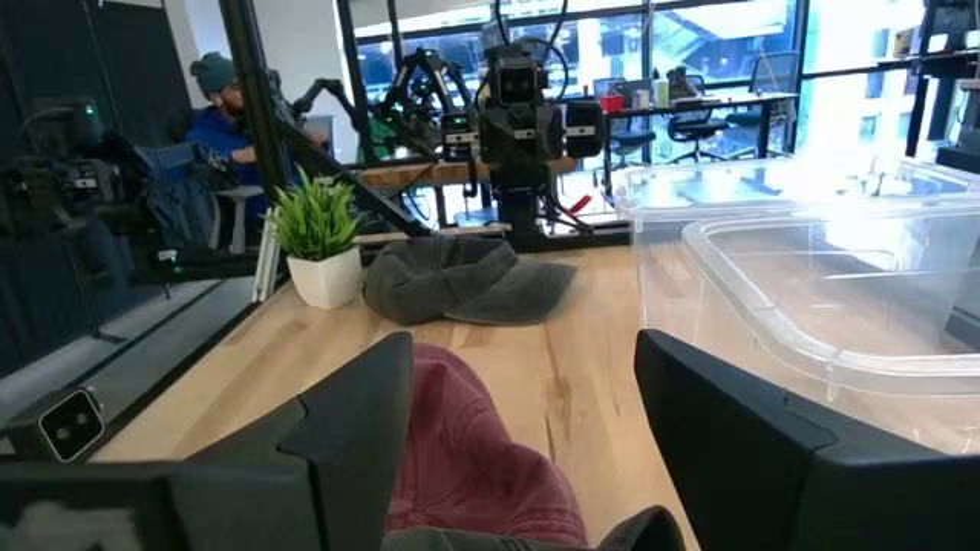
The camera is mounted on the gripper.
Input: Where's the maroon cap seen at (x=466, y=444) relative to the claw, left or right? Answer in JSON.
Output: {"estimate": "left"}
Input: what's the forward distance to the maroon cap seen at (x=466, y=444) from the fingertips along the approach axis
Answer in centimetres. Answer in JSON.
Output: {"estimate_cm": 15.9}
